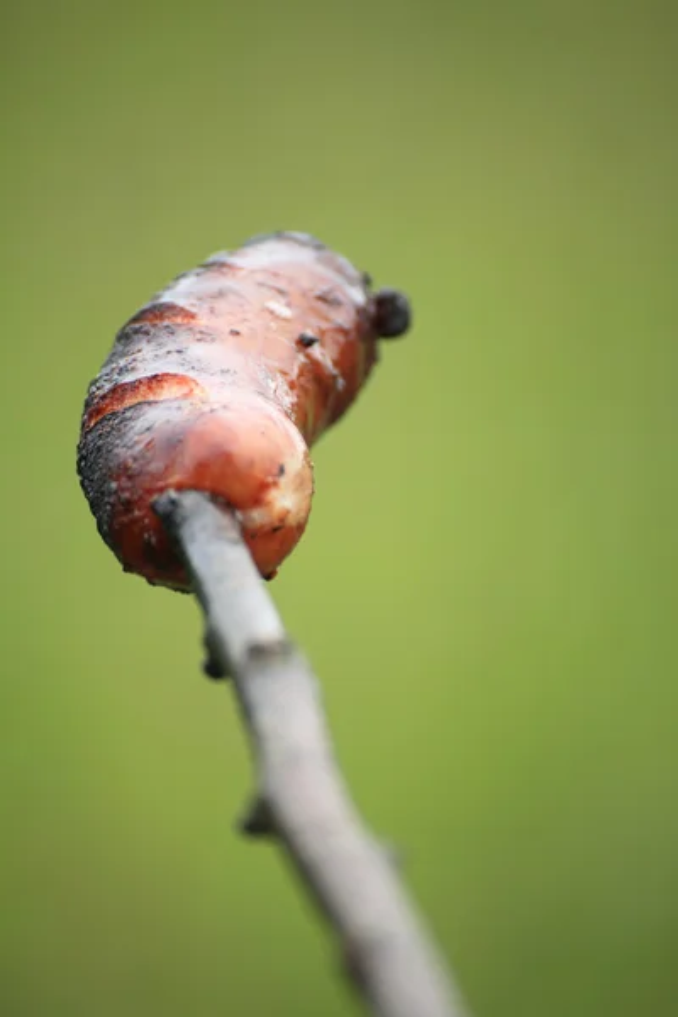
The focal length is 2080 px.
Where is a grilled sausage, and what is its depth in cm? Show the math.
Pixel: (231, 395)
Edges: (109, 544), (339, 256)
Span in pixels = √((339 - 109)² + (544 - 256)²) = 369 px
Actual span ≈ 5.5 cm
Depth = focal length · actual span / span in pixels = 2080 · 5.5 / 369 = 31.0 cm
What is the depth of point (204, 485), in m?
0.283
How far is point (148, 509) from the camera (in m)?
0.288
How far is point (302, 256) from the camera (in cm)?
37.5
